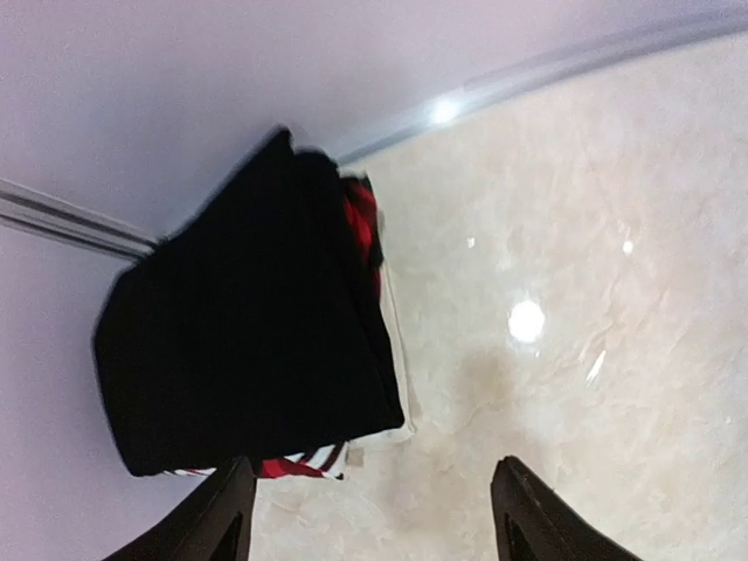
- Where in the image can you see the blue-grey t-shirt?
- blue-grey t-shirt not visible
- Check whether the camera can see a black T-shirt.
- yes
